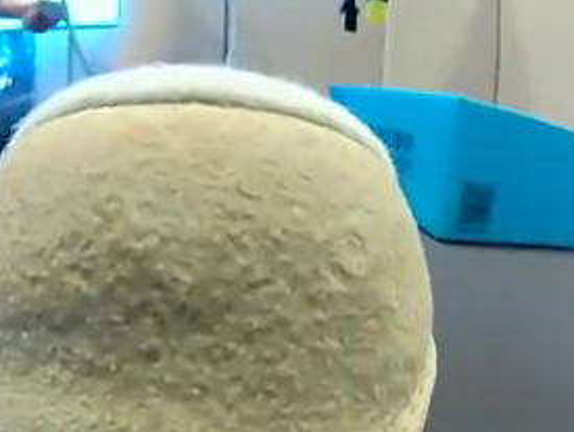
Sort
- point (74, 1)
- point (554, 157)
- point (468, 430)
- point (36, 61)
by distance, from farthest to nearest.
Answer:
point (36, 61), point (74, 1), point (554, 157), point (468, 430)

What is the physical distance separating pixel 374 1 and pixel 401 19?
142.7 cm

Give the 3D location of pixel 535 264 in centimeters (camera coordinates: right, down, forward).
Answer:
(25.7, 3.6, 39.9)

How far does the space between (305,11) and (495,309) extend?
5.836 feet

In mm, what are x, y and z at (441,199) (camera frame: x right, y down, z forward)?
(154, -21, 420)

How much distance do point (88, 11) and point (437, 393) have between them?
6.443 feet

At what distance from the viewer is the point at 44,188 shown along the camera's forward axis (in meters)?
0.046

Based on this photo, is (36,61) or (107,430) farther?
(36,61)

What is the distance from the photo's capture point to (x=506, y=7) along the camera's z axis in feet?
6.590

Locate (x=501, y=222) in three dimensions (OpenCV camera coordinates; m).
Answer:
(0.230, -0.003, 0.431)

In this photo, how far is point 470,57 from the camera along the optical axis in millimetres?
2023

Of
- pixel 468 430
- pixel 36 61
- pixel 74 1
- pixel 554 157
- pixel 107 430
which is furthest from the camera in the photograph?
pixel 36 61

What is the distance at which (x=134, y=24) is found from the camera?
1.807 metres

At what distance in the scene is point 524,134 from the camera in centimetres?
40.8

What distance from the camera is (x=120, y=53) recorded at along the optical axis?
6.055 feet

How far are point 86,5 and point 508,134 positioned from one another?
1.813 metres

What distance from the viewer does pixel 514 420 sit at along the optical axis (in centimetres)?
17.3

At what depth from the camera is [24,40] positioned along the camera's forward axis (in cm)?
167.1

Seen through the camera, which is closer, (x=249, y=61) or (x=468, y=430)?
(x=468, y=430)

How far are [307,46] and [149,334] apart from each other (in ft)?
6.367

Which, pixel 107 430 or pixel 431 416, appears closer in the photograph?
pixel 107 430

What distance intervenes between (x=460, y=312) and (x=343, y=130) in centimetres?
25.4

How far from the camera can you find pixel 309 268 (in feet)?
0.166
